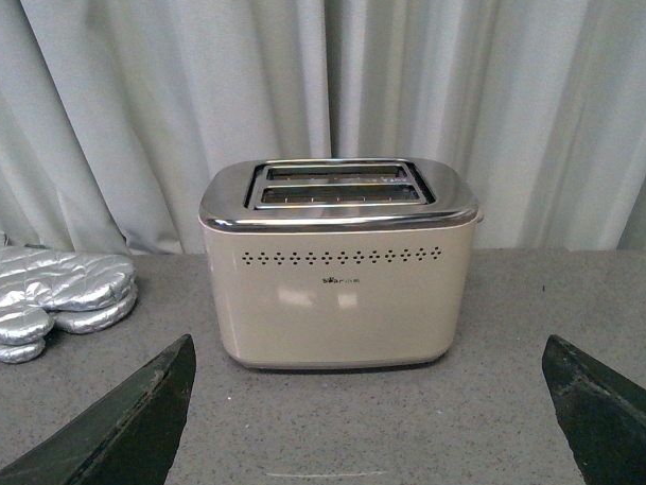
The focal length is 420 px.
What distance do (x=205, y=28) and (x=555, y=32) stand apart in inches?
16.32

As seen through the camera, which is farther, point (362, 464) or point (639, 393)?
point (362, 464)

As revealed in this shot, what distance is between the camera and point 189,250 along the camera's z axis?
674 millimetres

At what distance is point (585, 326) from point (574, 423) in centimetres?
48.8

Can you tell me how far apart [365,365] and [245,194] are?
0.21m

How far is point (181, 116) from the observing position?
565 millimetres

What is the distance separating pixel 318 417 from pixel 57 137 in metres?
0.47

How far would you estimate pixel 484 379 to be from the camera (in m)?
0.43

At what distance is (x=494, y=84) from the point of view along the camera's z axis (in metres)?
0.58

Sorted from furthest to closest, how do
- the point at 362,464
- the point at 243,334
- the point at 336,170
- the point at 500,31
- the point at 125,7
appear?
the point at 500,31, the point at 125,7, the point at 336,170, the point at 243,334, the point at 362,464

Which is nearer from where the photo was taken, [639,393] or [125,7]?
[639,393]

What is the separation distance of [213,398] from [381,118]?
1.387 feet

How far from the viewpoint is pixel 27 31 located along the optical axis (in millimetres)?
477

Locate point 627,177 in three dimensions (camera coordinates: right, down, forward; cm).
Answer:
(43.3, -9.2, 59.4)

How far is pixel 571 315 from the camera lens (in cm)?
51.1

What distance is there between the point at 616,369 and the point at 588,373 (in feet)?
1.47

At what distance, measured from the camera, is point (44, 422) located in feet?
1.28

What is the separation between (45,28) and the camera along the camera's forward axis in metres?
0.47

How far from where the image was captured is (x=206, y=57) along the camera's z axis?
1.646 ft

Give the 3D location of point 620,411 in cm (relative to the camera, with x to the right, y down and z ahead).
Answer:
(5.4, 3.1, 7.5)

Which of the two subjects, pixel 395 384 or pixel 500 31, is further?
pixel 500 31

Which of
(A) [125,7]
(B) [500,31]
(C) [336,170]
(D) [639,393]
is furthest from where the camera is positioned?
(B) [500,31]

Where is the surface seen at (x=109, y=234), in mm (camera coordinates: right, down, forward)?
(-313, -12, 620)
